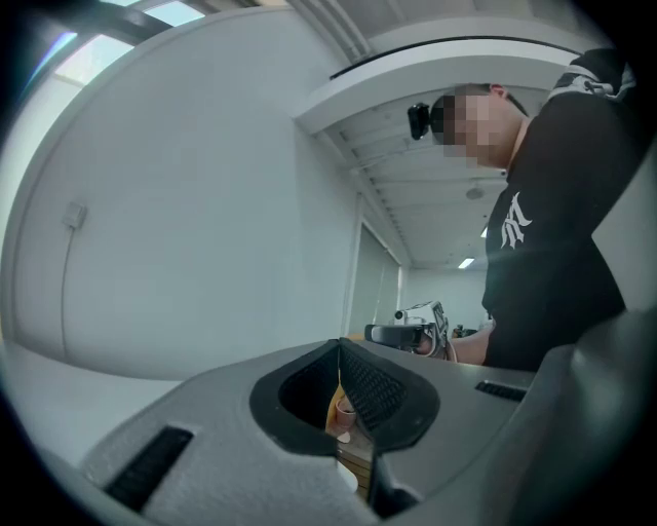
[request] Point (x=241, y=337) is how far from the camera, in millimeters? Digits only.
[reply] 734
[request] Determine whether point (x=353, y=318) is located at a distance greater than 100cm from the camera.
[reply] Yes
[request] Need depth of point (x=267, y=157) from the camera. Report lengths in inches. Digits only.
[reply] 32.0
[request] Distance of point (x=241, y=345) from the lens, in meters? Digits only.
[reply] 0.730
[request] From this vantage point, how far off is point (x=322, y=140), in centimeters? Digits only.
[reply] 114.5
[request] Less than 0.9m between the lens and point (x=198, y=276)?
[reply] Yes
